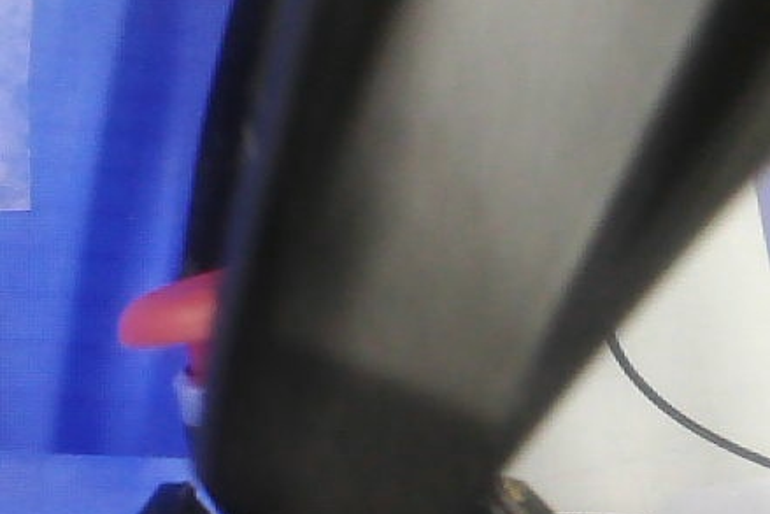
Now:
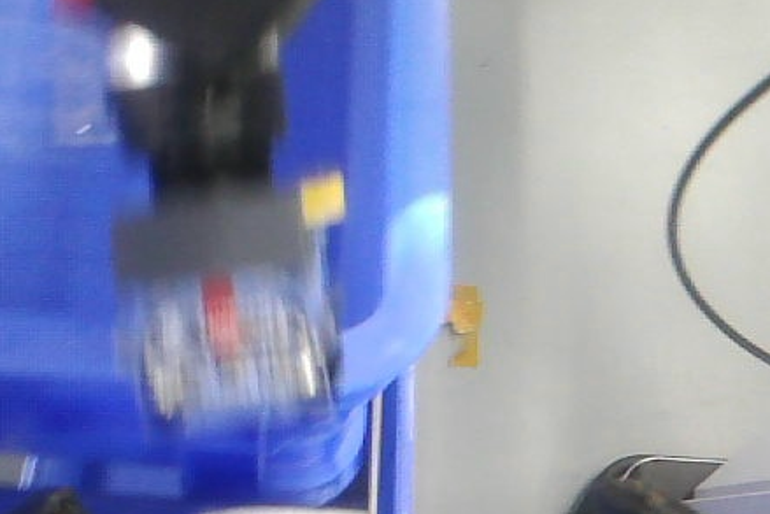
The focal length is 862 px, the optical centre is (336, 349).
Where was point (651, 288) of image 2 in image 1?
hidden
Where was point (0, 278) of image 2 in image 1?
out of view
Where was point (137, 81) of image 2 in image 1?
moved
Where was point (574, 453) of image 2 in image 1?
out of view
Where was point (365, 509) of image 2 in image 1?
out of view
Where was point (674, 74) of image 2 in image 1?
hidden
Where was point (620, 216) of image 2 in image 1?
hidden
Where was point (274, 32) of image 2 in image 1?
moved
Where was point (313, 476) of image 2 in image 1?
out of view
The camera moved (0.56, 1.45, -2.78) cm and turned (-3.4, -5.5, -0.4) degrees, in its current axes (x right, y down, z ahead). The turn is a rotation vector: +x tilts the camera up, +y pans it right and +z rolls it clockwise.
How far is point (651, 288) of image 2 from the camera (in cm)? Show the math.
Match in image 1: hidden, so can't triangulate
Depth by eye ~ 126.2 cm
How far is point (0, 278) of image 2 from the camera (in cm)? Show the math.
Match in image 1: out of view, so can't triangulate
Depth by eye ~ 39.1 cm
